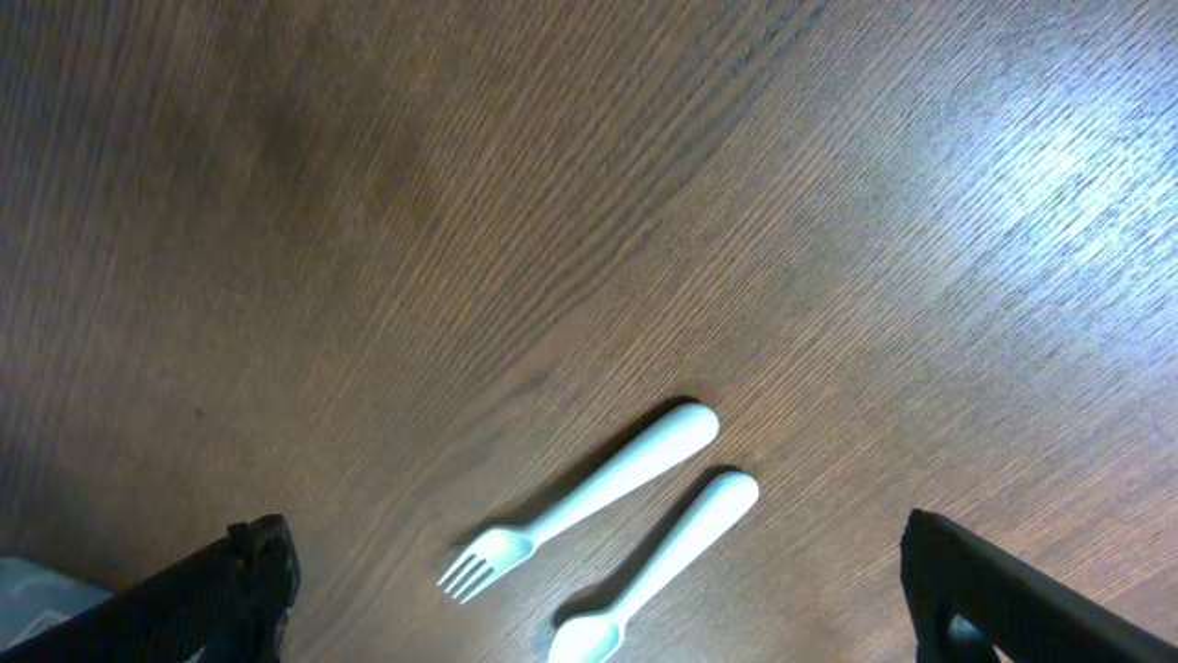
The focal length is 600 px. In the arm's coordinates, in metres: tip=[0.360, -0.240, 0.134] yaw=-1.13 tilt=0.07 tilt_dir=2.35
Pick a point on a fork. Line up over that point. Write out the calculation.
Fork: pixel (681, 433)
Going straight down, the gripper lands at: (609, 258)
Error right in the image ≈ 0.031 m
Error up in the image ≈ -0.073 m
Image right, in the arm's axes = (cos(yaw), sin(yaw)) = (cos(-1.13), sin(-1.13)) = (0.427, -0.904)
Image up, in the arm's axes = (-sin(yaw), cos(yaw)) = (0.904, 0.427)
Move = error right · image right + error up · image up = 0.031 · (0.427, -0.904) + (-0.073) · (0.904, 0.427) = (-0.053, -0.059) m
Goal = tip + move = (0.360, -0.240) + (-0.053, -0.059) = (0.307, -0.299) m
Length of the move = √((-0.053)² + (-0.059)²) = 0.079 m
Lined up before moving (within 0.02 m)? 0.079 ≥ 0.02, so no
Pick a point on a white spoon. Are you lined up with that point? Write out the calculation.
White spoon: pixel (591, 636)
Going straight down, the gripper lands at: (609, 258)
Error right in the image ≈ -0.005 m
Error up in the image ≈ -0.203 m
Image right, in the arm's axes = (cos(yaw), sin(yaw)) = (cos(-1.13), sin(-1.13)) = (0.427, -0.904)
Image up, in the arm's axes = (-sin(yaw), cos(yaw)) = (0.904, 0.427)
Move = error right · image right + error up · image up = -0.005 · (0.427, -0.904) + (-0.203) · (0.904, 0.427) = (-0.186, -0.082) m
Goal = tip + move = (0.360, -0.240) + (-0.186, -0.082) = (0.174, -0.322) m
Length of the move = √((-0.186)² + (-0.082)²) = 0.203 m
Lined up (within 0.02 m)? 0.203 ≥ 0.02, so no
